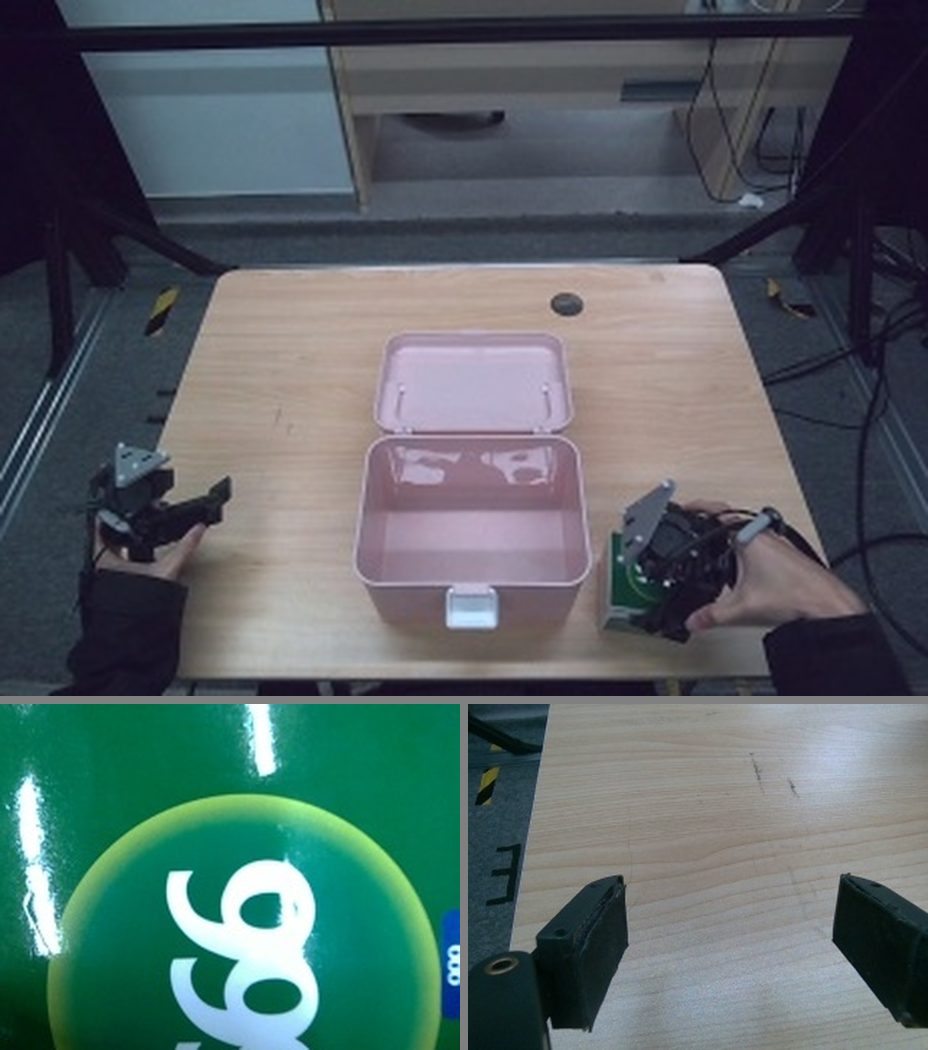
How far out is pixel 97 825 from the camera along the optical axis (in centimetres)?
6.4

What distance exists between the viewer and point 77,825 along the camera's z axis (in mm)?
64

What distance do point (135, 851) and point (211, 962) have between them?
0.020 m

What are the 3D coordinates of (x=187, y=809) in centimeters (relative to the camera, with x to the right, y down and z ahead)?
(-0.6, -1.0, 6.5)

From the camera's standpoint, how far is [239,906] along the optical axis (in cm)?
6.6

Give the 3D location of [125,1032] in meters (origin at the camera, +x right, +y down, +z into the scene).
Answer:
(-0.016, 0.024, 0.066)

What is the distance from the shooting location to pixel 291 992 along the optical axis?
0.068m

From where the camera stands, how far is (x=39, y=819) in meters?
0.064

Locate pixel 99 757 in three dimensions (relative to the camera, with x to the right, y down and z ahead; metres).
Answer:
(-0.020, -0.018, 0.063)

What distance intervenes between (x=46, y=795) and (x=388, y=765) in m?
0.051

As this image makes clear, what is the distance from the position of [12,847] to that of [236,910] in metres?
0.036

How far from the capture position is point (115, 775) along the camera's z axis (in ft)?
0.209

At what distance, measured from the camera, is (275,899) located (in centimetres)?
6.7

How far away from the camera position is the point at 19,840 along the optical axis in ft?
0.210

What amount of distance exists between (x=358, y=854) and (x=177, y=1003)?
0.116 ft

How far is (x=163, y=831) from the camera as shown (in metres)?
0.065

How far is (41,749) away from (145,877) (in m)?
0.025
